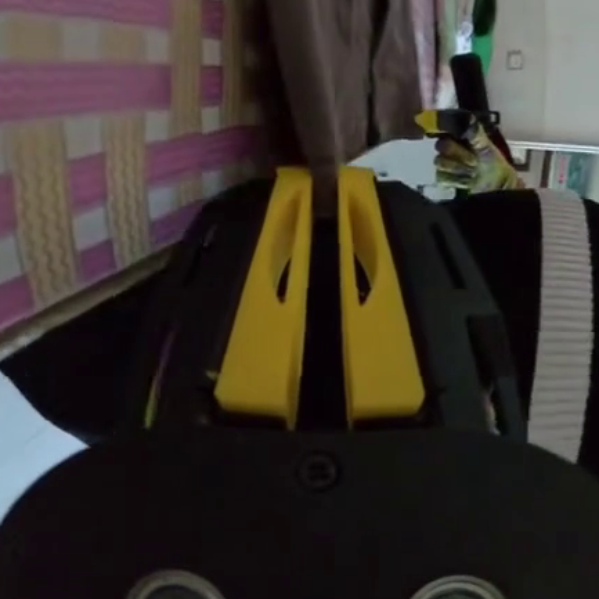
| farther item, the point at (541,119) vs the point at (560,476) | The point at (541,119). |
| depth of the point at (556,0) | 1289 mm. |
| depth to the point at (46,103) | 73 mm. |
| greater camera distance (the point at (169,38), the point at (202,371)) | The point at (169,38). |
